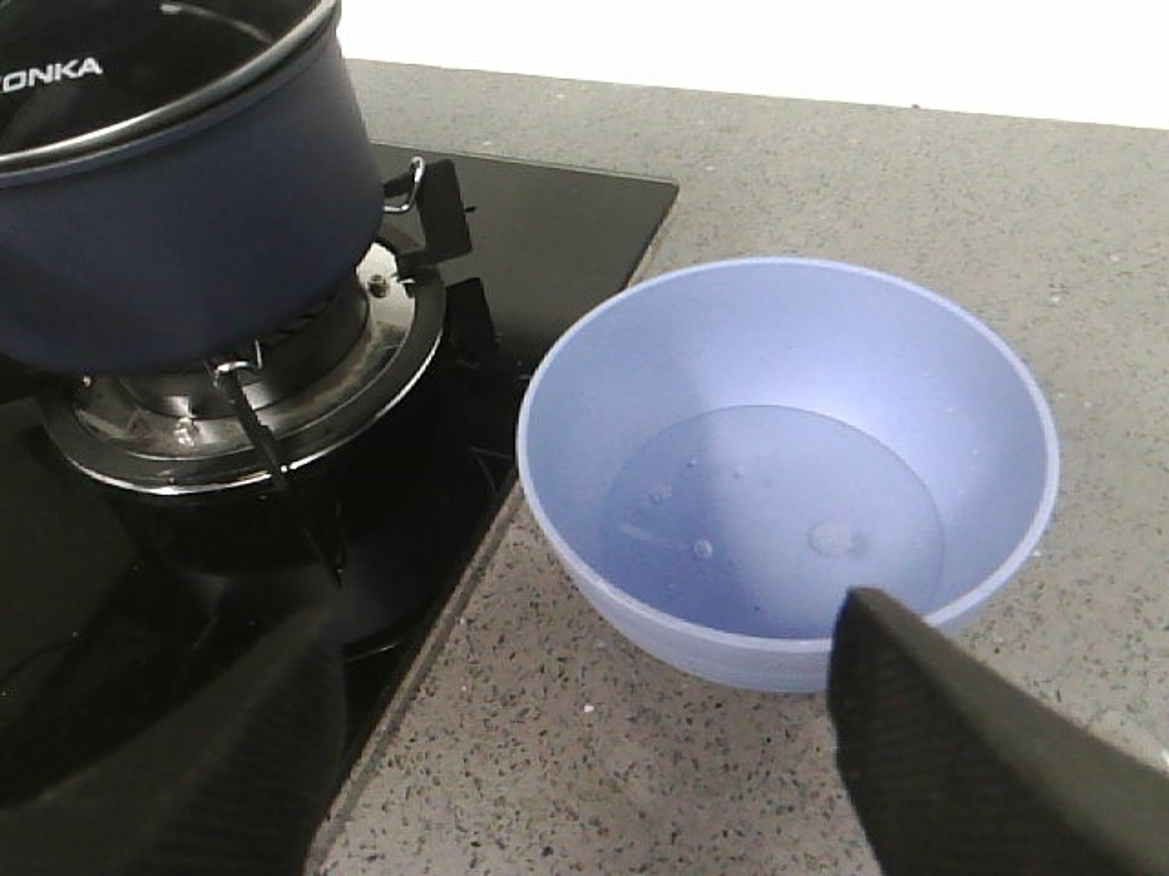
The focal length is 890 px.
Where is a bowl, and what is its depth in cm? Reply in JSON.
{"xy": [760, 437], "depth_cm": 32.5}
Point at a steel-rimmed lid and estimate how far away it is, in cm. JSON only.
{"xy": [95, 72], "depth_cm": 26.3}
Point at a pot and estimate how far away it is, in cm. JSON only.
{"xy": [192, 183], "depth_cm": 26.8}
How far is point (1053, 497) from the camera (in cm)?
22.5
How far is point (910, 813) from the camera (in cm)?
9.4
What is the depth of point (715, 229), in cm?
44.0
